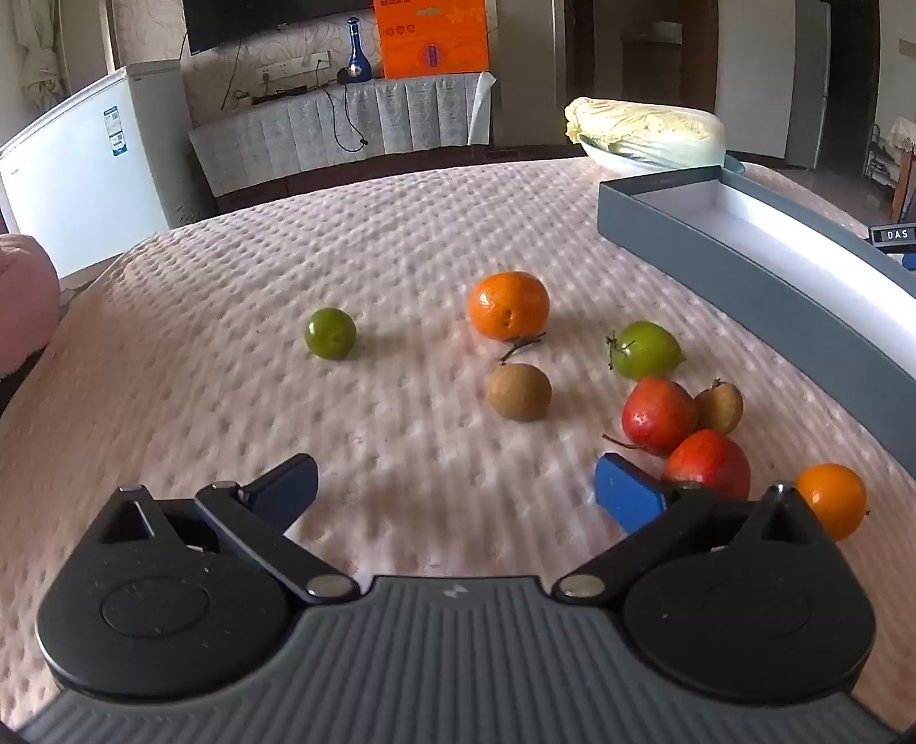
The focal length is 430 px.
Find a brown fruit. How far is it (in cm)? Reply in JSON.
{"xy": [520, 391], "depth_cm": 17.1}
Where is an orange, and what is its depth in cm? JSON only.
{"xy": [507, 305], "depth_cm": 19.8}
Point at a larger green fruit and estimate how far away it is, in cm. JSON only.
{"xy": [644, 349], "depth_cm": 18.0}
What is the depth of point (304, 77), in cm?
159.9
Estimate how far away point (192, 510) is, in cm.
8.2
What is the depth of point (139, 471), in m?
0.165
